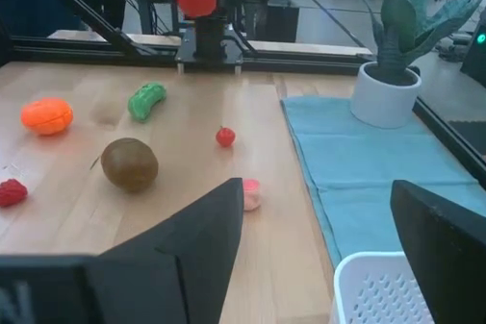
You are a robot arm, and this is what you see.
Does a band rising from the image's bottom edge touch the red toy strawberry @ <10, 194> before it touches the orange toy fruit @ <48, 112>? Return JSON. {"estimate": "yes"}
Which direction, right or left, do you sweep the orange toy fruit @ <48, 112> to get it farther from the gripper, as the camera sees it? Return JSON. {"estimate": "left"}
From the camera's own point of view, is the red toy strawberry @ <10, 194> toward its right or left? Return JSON. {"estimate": "left"}
Scrolling through this picture from its upper end, which of the orange toy fruit @ <48, 112> or the red toy strawberry @ <10, 194> do you come across first? Return JSON. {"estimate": "the orange toy fruit"}
